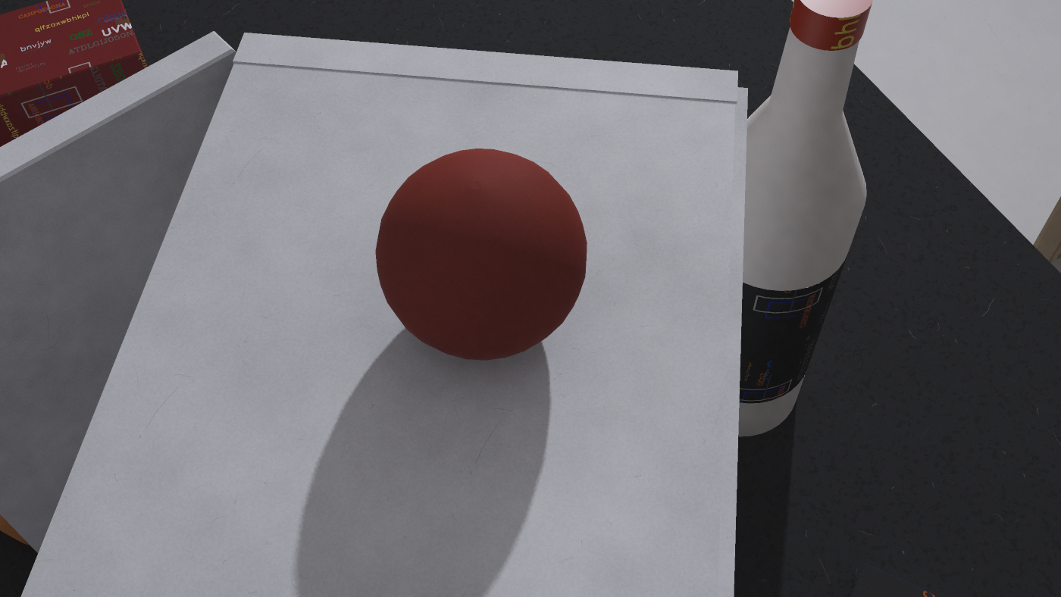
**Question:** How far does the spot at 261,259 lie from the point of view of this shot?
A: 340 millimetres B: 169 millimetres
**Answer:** A

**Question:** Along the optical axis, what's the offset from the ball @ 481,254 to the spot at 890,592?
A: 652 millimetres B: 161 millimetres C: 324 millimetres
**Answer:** C

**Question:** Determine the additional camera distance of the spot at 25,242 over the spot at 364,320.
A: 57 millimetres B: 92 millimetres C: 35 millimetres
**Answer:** A

